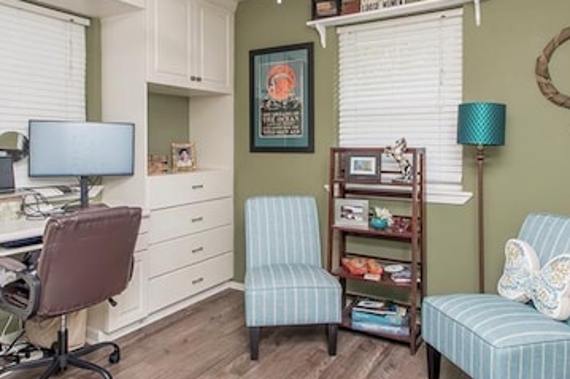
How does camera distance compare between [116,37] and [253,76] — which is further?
[253,76]

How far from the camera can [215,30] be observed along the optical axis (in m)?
3.43

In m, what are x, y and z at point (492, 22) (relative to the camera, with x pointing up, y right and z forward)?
(1.04, 1.29, 2.61)

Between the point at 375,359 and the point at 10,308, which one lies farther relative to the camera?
the point at 375,359

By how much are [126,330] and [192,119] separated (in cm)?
184

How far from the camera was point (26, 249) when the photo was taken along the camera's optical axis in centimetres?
221

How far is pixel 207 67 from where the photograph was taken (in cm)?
337

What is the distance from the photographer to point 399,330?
110 inches

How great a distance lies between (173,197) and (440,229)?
73.6 inches

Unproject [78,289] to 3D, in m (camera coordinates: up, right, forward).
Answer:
(-0.47, -0.98, 2.08)

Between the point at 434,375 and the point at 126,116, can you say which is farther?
the point at 126,116

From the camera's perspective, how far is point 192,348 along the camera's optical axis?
2741 millimetres

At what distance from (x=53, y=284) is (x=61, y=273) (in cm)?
6

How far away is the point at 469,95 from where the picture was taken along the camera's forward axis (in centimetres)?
273

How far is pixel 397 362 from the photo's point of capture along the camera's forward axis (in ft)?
8.50

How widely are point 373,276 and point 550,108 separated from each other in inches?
57.5

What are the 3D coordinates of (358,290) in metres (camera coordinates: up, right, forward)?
(-0.73, 0.53, 3.23)

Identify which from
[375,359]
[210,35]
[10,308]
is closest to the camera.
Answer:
[10,308]

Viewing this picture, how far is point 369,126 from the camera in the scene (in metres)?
3.13

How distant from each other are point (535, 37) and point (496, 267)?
141cm

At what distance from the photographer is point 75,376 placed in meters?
2.40

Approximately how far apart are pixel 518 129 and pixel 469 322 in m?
1.26

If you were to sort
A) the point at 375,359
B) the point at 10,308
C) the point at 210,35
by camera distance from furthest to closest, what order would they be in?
the point at 210,35, the point at 375,359, the point at 10,308
